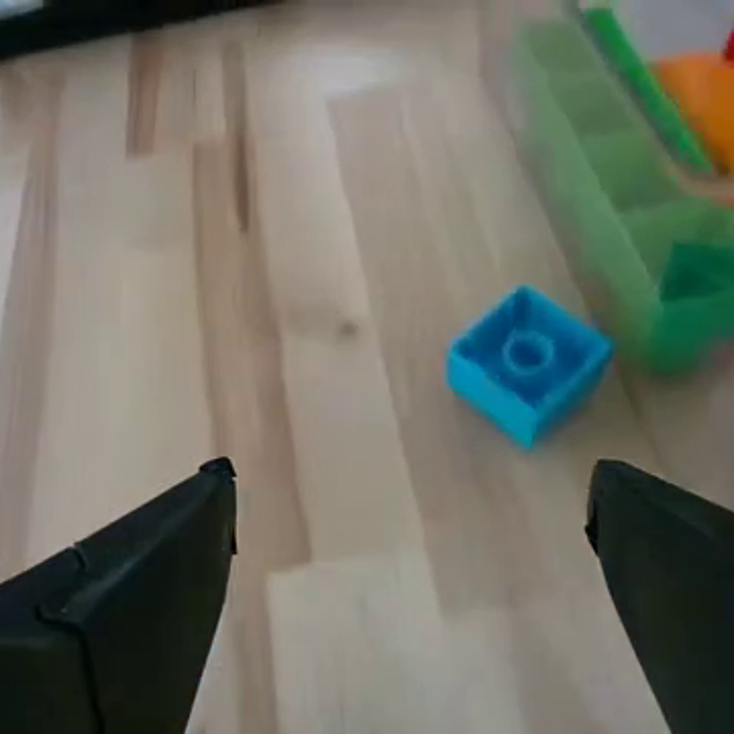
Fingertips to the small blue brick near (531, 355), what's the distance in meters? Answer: Around 0.084m
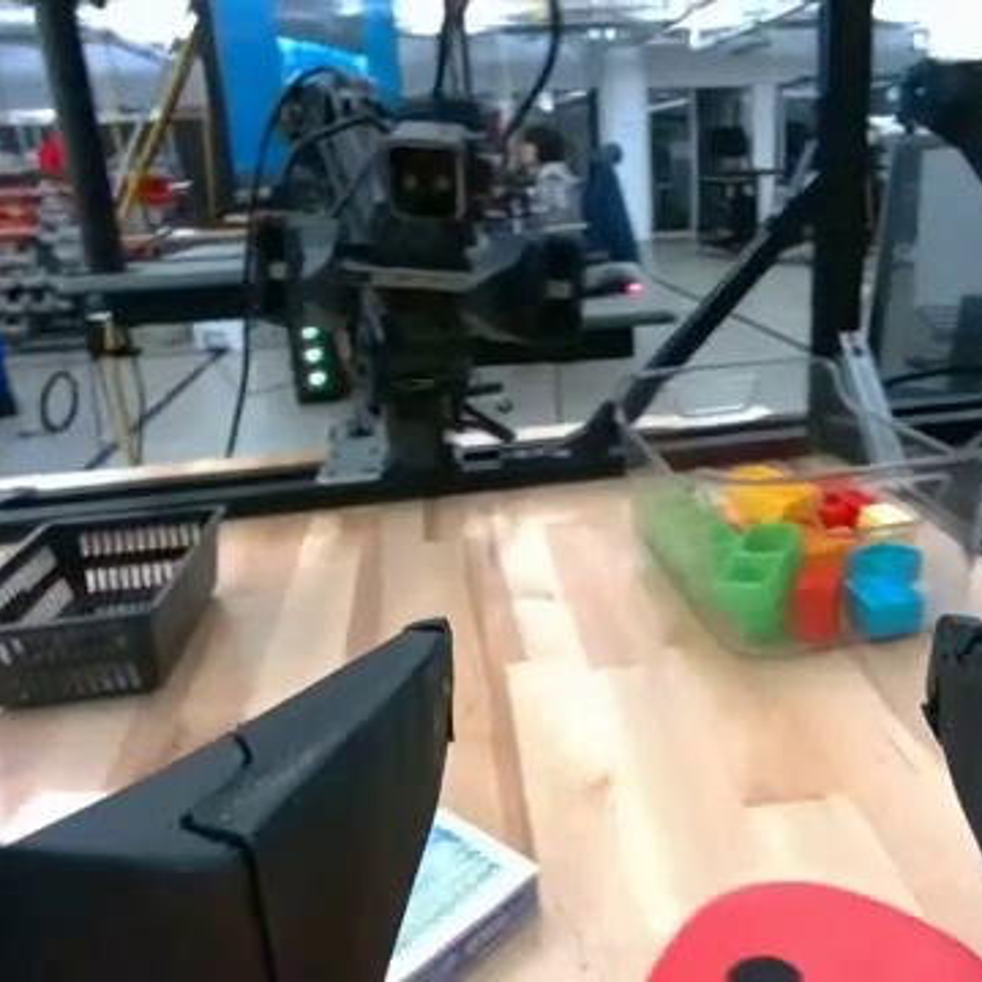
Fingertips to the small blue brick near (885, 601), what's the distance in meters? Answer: Around 0.396m
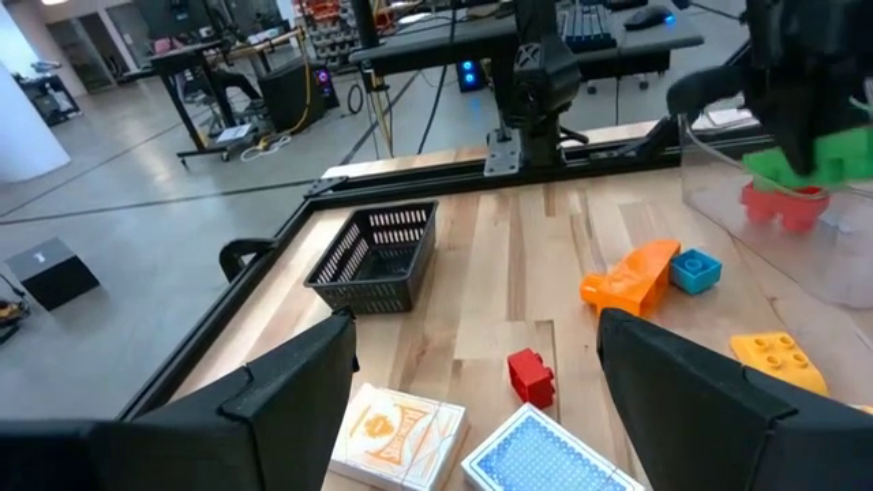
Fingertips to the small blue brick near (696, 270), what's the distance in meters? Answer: Around 0.344m
